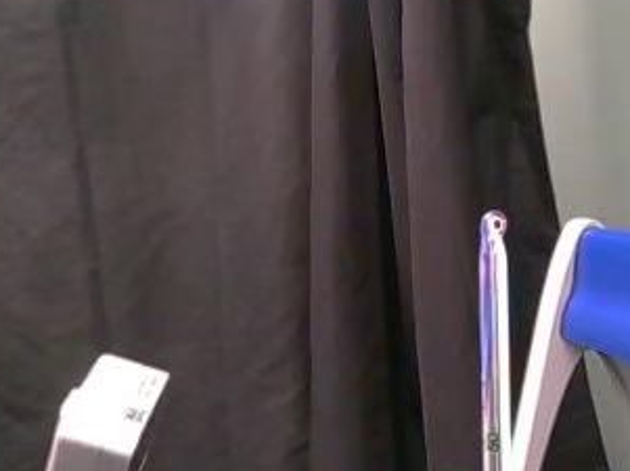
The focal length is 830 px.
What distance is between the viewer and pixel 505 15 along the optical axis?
1004 millimetres

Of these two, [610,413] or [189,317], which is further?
[189,317]

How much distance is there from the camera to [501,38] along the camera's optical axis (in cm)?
100.2

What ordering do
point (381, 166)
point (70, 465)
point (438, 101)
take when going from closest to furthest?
point (70, 465) < point (438, 101) < point (381, 166)

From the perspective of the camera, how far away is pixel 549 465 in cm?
102.0

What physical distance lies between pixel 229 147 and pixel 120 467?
0.95 m

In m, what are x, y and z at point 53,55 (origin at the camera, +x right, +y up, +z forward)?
(-0.366, 0.257, 1.236)

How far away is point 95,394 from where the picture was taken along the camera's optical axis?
26.9 cm

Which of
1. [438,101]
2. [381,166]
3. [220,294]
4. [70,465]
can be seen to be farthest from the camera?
[220,294]

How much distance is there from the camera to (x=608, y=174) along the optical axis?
1.16 meters

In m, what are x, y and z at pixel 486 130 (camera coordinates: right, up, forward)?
(0.209, 0.128, 0.985)

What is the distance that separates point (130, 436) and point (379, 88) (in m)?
0.79

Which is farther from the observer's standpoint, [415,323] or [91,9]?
[91,9]

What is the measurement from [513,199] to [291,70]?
0.35 m

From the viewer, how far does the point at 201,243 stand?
1.21 metres

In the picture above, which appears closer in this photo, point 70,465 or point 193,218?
point 70,465

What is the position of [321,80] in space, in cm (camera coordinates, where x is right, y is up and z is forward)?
(1.0, 19.7, 105.5)

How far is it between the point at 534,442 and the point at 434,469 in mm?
449

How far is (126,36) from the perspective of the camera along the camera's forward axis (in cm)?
121.5

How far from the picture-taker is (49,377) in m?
1.26

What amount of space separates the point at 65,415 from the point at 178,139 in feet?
3.19

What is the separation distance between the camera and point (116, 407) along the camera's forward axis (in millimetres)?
267

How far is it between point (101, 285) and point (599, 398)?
2.371ft
